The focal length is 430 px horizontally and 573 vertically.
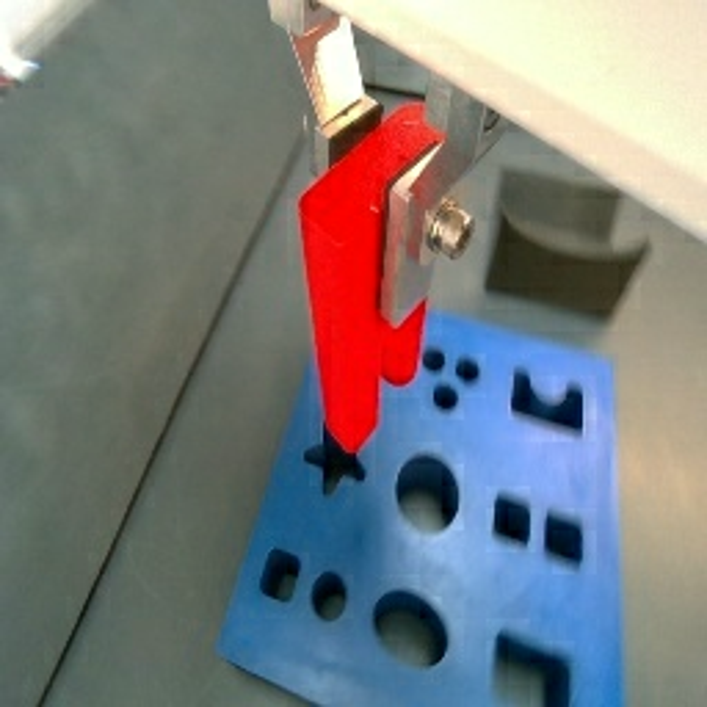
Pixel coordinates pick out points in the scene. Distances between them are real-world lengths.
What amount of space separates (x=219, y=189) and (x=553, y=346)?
1.115 ft

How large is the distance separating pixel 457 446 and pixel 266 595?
0.152 meters

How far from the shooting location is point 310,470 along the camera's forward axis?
1.005 ft

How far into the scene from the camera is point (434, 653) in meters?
0.290

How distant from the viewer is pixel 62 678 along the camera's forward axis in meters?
0.302

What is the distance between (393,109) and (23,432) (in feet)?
1.610

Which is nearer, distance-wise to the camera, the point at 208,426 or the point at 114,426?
the point at 114,426

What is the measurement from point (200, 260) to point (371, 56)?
37.7 centimetres

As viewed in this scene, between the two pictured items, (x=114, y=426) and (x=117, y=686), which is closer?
(x=117, y=686)

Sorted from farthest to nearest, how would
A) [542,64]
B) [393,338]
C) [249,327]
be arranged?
[249,327]
[393,338]
[542,64]

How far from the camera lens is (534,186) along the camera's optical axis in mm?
449

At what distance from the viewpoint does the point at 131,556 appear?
0.336 meters

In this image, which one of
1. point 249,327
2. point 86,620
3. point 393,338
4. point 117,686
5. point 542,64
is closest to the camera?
point 542,64

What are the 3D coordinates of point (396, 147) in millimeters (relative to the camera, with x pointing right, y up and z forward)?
(16, 48, 133)

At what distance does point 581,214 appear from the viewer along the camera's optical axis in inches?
17.46

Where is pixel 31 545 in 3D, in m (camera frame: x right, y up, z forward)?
(-0.219, -0.099, 0.299)

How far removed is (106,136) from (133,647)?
1.025 ft

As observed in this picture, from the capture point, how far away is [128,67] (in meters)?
0.395

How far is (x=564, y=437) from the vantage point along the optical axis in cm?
30.5

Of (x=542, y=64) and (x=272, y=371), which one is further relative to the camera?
(x=272, y=371)

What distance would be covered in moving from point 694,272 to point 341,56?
0.463m

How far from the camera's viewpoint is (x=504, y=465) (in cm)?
30.0

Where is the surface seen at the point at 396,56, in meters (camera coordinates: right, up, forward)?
(0.074, 0.328, 0.626)
